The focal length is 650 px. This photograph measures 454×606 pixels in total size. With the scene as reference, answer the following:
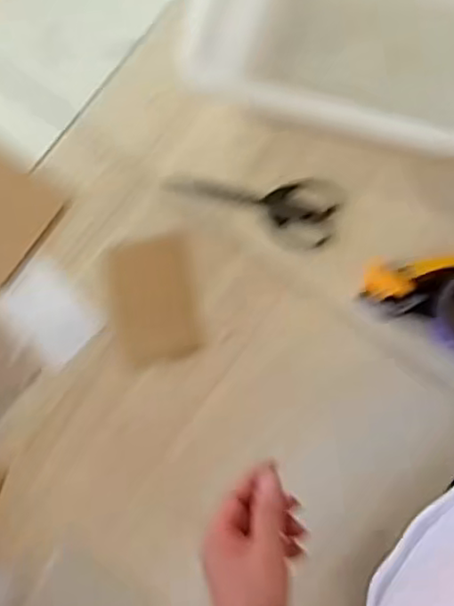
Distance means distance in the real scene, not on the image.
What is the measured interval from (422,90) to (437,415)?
38.2cm

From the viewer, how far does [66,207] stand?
2.604ft

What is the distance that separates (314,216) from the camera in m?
0.750

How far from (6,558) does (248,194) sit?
1.559ft

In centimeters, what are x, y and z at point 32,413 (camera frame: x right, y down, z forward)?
(-22.0, 12.4, 75.8)

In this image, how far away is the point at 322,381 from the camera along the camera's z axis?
2.369ft

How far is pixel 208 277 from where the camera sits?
761mm

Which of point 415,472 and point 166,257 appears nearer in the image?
point 415,472

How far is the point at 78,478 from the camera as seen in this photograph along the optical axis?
73.8 centimetres

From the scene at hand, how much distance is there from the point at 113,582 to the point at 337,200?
19.04 inches

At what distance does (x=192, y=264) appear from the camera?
764 mm

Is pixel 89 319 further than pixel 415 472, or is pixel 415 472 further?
pixel 89 319

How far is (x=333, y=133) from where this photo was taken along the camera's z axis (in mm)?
749

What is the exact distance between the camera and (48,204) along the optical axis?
31.31 inches

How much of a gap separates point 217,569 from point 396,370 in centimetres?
29.4

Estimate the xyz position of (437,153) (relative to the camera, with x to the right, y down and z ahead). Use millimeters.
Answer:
(237, -168, 712)

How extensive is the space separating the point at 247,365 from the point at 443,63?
1.393 ft

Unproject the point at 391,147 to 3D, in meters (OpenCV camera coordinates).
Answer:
(0.189, -0.179, 0.729)

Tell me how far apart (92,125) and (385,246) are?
0.390 meters

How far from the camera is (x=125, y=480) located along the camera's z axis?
0.735m

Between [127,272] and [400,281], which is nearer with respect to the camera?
[400,281]
